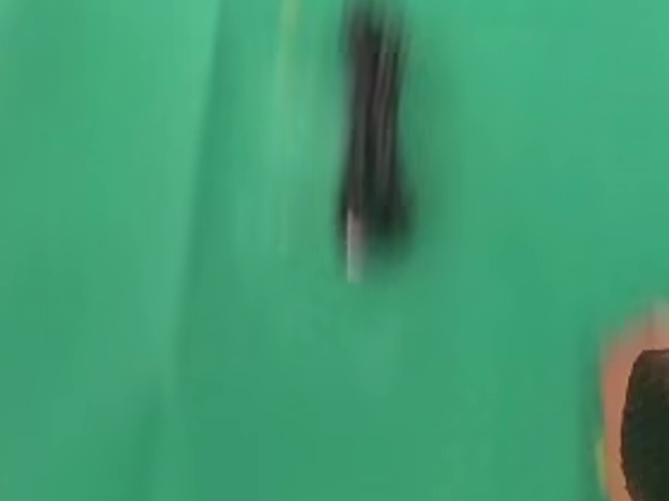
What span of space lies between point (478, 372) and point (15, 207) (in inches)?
10.30

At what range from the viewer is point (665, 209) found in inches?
26.53

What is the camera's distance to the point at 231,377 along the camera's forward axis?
1.724 ft

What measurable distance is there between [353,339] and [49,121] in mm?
204

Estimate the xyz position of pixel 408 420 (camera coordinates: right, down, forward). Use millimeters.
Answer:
(37, 89, 545)

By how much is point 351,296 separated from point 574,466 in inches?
5.84

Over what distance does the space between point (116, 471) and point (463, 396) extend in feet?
0.625

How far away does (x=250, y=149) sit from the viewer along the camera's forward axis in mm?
600

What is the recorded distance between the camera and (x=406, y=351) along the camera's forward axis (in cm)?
56.6

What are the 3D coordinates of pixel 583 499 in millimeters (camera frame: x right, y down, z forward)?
(128, 131, 553)

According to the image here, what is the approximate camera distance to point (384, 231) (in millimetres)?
601

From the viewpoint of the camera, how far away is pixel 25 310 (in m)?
0.509

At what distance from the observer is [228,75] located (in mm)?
622

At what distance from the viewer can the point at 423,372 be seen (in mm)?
562

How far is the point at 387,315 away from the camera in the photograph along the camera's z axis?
57.3 cm

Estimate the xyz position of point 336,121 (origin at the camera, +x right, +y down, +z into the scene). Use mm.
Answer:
(-1, -75, 629)
